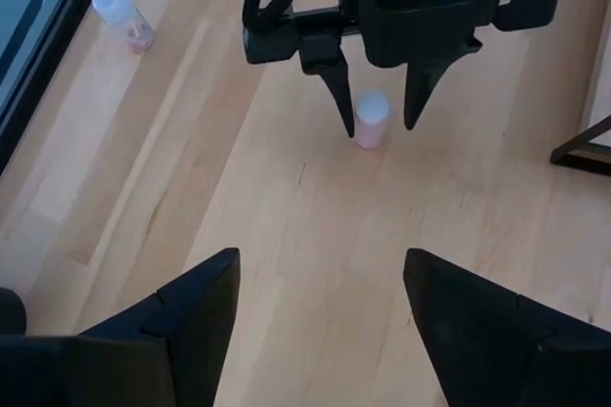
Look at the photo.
Query: Fingers closer to the translucent bottle seen at 125,20 or the pinkish bottle seen at 373,106?
Result: pinkish bottle
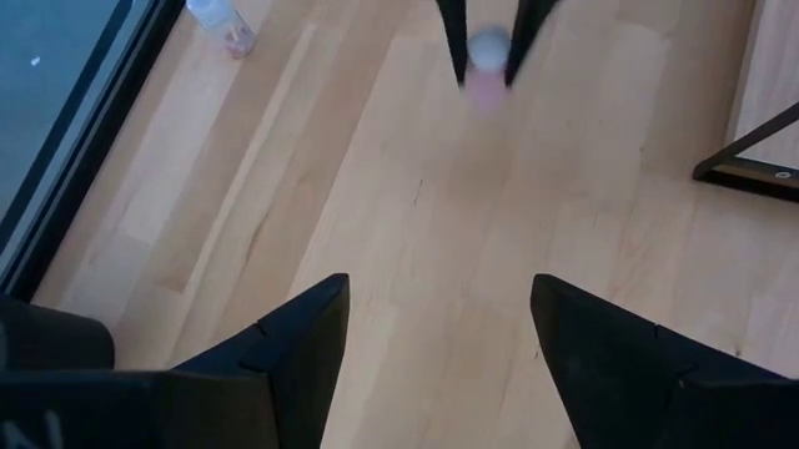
Query: Fingers closer to the translucent bottle seen at 217,23 or the white cap seen at 490,43?
Result: white cap
